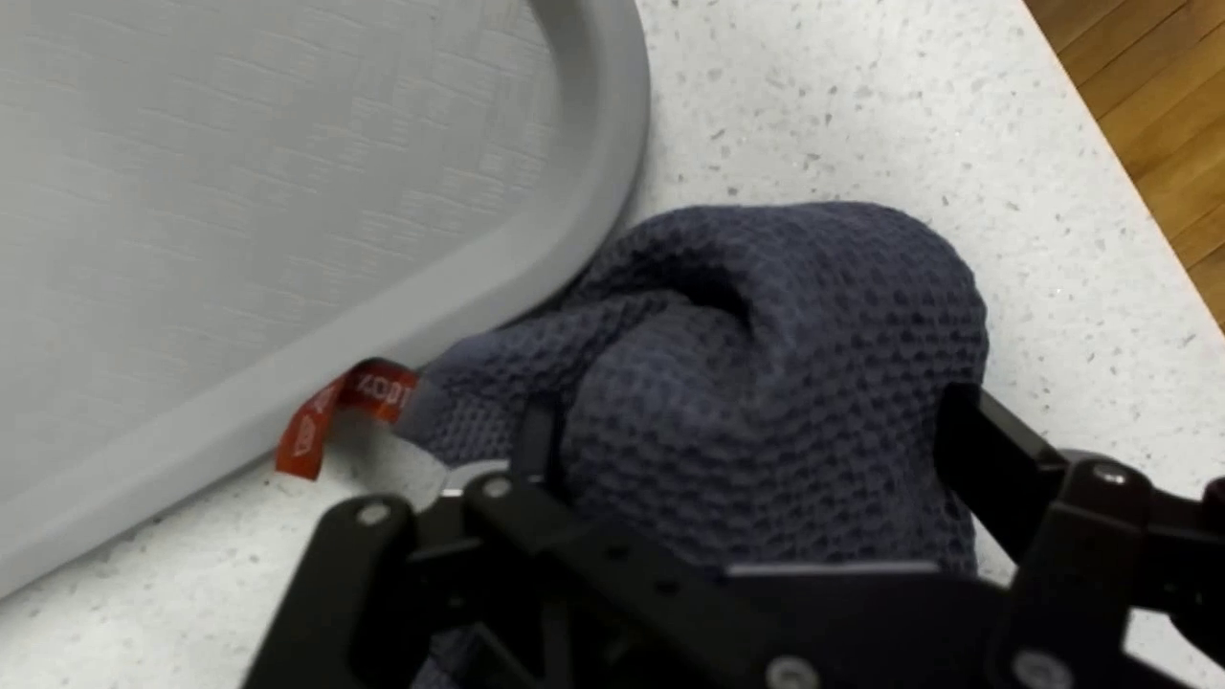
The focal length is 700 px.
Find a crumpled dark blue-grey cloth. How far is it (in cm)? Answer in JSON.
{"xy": [842, 316], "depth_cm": 13.6}
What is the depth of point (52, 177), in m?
0.169
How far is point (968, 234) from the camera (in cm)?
18.8
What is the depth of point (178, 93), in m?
0.166
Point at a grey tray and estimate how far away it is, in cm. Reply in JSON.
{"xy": [287, 191], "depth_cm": 17.3}
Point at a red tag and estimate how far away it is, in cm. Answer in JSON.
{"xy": [377, 388], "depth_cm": 16.9}
